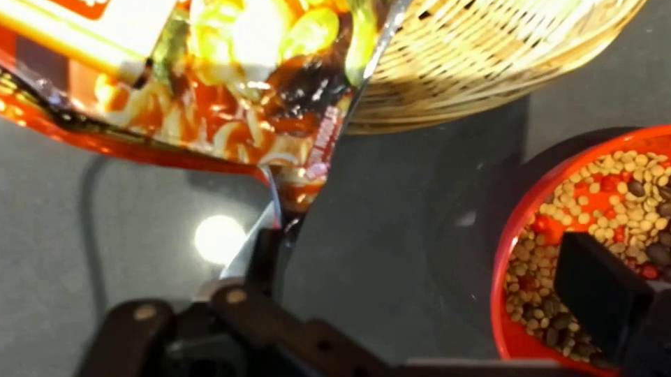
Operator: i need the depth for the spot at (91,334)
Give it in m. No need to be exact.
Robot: About 0.27 m
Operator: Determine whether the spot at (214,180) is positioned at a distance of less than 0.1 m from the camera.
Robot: Nope
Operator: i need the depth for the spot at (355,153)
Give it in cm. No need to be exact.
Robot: About 24 cm
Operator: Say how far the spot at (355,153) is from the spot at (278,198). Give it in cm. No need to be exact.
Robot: About 10 cm
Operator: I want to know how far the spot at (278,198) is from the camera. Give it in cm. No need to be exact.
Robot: About 15 cm
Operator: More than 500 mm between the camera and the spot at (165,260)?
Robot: Nope
